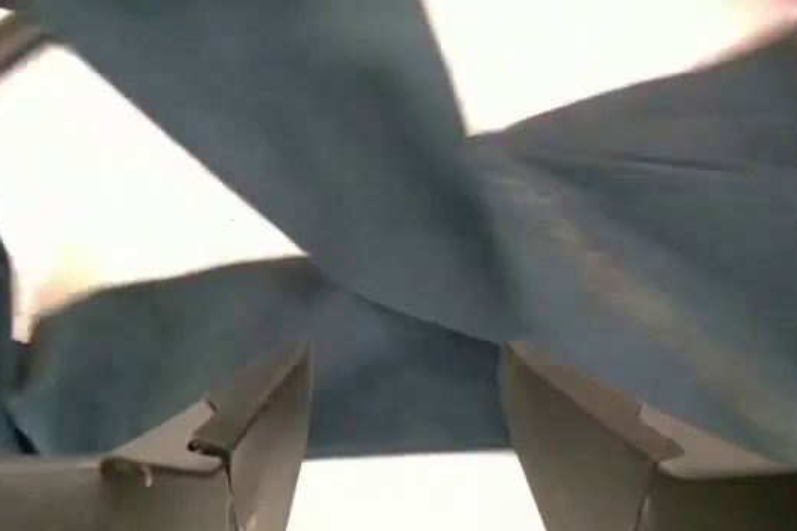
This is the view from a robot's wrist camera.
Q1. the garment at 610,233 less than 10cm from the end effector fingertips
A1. Nope.

